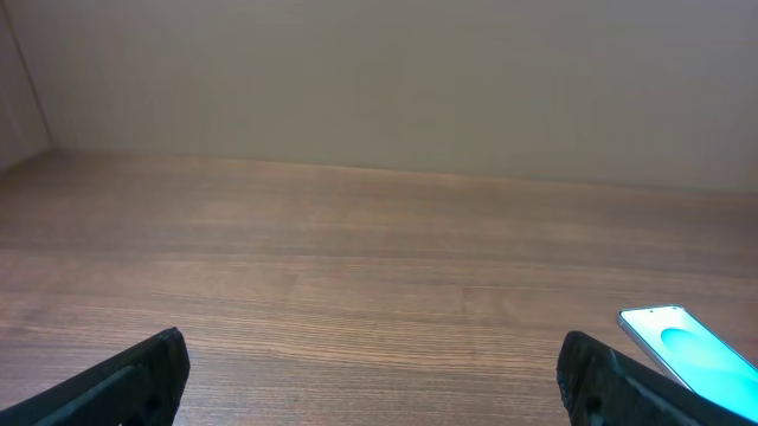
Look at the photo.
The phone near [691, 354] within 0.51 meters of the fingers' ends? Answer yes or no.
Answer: yes
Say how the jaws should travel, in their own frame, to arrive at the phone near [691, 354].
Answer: right by 0.257 meters, down by 0.169 meters, forward by 0.160 meters
